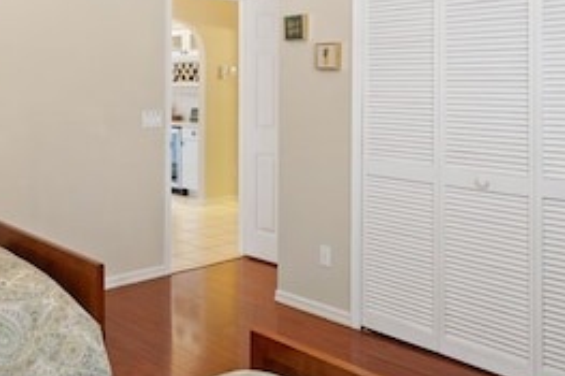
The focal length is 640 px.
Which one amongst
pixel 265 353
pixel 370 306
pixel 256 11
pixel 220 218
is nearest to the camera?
pixel 265 353

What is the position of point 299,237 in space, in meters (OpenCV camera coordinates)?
(0.08, 0.29, 4.10)

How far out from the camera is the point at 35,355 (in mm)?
2287

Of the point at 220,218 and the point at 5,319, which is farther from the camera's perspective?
the point at 220,218

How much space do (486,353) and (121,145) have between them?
8.31ft

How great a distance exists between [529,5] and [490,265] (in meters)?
1.24

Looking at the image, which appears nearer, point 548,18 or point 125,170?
point 548,18

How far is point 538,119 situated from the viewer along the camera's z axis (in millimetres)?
3053

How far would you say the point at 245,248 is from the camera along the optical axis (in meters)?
5.33

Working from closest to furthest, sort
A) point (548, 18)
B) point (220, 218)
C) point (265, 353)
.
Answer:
point (265, 353) < point (548, 18) < point (220, 218)

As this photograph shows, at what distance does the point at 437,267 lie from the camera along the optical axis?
3494 mm

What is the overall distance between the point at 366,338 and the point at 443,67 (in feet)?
5.03

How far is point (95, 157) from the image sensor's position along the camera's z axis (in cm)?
419

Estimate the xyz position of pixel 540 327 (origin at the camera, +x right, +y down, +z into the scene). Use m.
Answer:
(1.14, 0.60, 3.18)

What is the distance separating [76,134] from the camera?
4062 millimetres

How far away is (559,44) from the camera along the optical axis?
9.64 ft

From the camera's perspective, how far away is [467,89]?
326cm

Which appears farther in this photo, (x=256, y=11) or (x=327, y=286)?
(x=256, y=11)

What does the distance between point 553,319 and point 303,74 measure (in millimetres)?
1831

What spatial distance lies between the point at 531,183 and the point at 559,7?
0.80m

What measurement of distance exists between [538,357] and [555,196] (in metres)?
0.74

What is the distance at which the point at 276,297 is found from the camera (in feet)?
14.1

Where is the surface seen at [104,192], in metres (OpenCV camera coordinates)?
(-1.22, 0.02, 4.27)
